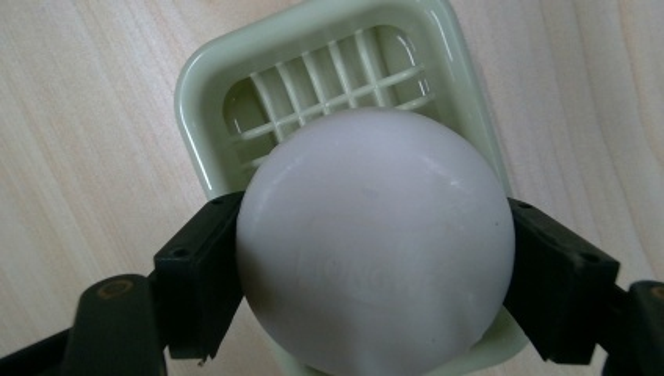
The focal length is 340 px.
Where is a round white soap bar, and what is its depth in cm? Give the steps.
Position in the image: (376, 231)
Edge pixels: (237, 242), (512, 242)
Size in pixels = 512 - 237 = 275 px
Actual size ≈ 5.8 cm
Depth = focal length · actual size / size in pixels = 340 · 5.8 / 275 = 7.2 cm
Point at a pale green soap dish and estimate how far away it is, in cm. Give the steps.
Position in the image: (337, 55)
Edge pixels: (175, 101), (481, 93)
Size in pixels = √((481 - 175)² + (101 - 93)²) = 306 px
Actual size ≈ 8.6 cm
Depth = focal length · actual size / size in pixels = 340 · 8.6 / 306 = 9.6 cm
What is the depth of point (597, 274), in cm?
6.2
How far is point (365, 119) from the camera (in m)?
0.07
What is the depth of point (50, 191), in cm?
13.9
